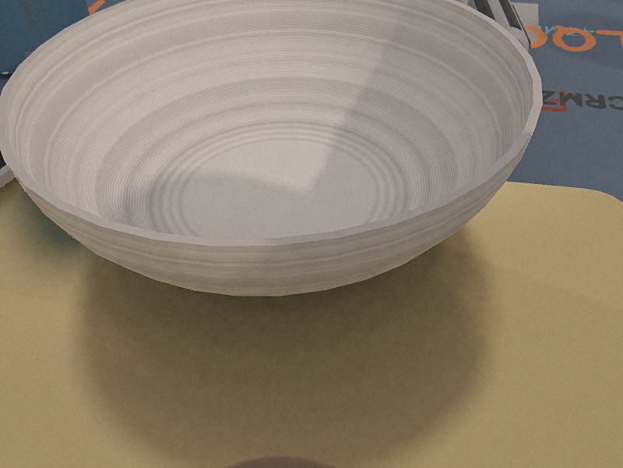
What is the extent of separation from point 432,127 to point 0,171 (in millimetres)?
184

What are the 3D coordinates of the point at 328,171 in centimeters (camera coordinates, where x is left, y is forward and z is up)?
(-0.7, 31.5, 2.7)

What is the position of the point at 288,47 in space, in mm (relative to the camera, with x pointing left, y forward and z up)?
(11, 349, 88)

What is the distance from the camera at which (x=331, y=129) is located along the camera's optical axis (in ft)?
1.104

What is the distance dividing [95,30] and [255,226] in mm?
110

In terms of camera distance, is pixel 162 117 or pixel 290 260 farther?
pixel 162 117

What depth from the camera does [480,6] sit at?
394mm

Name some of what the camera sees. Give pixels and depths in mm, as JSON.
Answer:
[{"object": "bowl", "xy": [269, 135], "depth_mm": 336}]

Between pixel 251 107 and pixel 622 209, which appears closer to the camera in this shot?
pixel 622 209

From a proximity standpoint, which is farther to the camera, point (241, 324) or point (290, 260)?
point (241, 324)

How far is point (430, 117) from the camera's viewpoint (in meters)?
0.316

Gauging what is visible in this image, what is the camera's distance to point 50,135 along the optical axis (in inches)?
11.13

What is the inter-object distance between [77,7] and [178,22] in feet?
0.300

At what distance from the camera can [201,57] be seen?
34.3 cm

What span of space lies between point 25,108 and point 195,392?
12.5 centimetres

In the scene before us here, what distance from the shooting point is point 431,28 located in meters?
0.321

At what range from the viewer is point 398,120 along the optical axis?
32.6 cm

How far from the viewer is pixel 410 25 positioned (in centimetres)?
32.8
